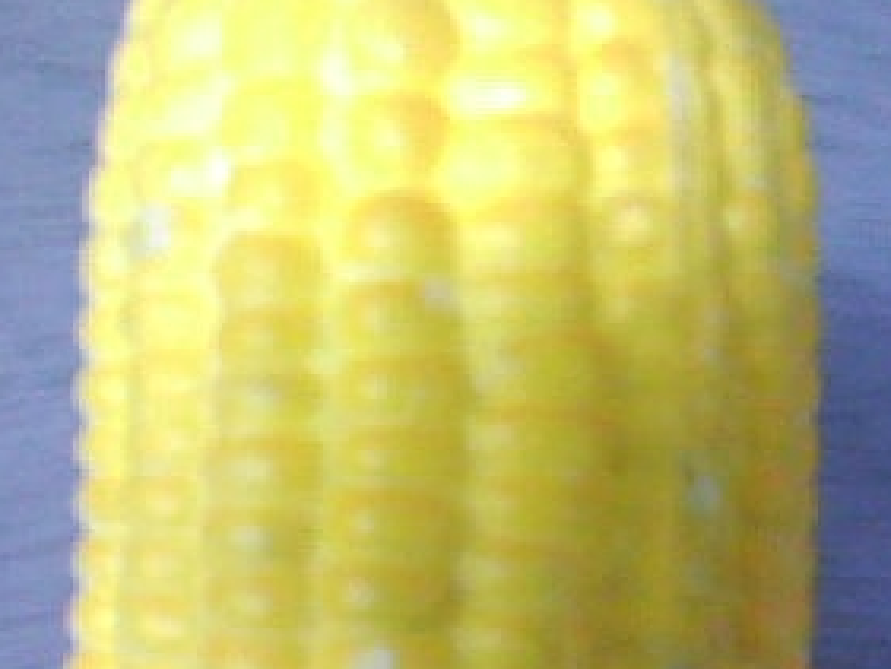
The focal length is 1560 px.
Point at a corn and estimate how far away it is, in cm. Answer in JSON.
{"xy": [448, 331], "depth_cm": 8.3}
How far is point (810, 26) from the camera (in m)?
0.27
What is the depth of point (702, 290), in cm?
8.7
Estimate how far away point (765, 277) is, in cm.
9.1
